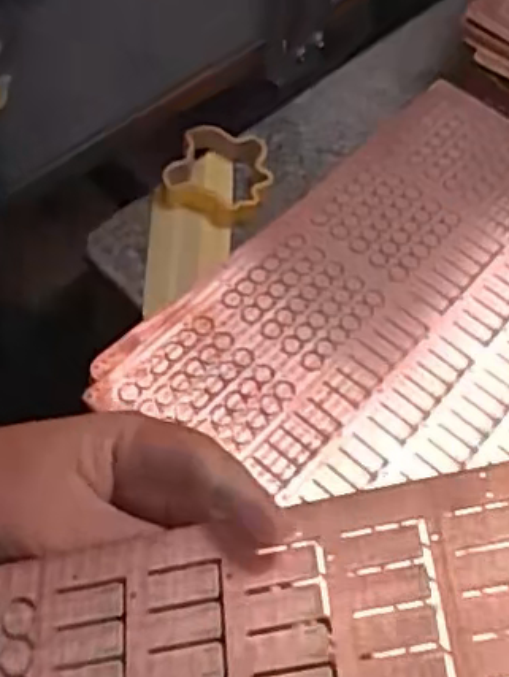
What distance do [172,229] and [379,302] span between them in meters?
0.19

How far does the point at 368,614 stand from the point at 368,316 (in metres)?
0.27

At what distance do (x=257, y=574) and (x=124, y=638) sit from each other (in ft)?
0.14

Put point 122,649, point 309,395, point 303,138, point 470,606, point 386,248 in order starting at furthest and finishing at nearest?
point 303,138 > point 386,248 > point 309,395 > point 122,649 > point 470,606

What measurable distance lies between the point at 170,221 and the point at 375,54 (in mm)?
238

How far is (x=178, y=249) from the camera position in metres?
0.65

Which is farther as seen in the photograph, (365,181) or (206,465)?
(365,181)

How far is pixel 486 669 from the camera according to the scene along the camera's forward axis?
0.24 m

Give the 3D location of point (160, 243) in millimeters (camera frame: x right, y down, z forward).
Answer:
(-66, -68, 645)

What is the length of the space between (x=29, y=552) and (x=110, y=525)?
0.03 m

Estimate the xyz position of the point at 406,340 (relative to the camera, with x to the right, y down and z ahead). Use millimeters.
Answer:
(85, 0, 506)

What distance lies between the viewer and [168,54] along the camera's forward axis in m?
0.55

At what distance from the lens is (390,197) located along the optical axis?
0.55 metres

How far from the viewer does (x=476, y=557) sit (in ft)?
0.83

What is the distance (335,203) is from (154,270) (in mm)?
160

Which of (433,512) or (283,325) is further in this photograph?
(283,325)

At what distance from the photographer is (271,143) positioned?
67.9 cm

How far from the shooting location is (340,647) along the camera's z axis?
25.2 centimetres

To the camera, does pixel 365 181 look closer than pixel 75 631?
No

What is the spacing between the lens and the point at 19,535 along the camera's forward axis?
11.81 inches

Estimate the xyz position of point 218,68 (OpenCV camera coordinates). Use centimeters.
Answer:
(-2.4, -17.9, 59.2)

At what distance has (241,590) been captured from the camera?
267 mm

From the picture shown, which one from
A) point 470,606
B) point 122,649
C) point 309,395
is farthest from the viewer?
point 309,395
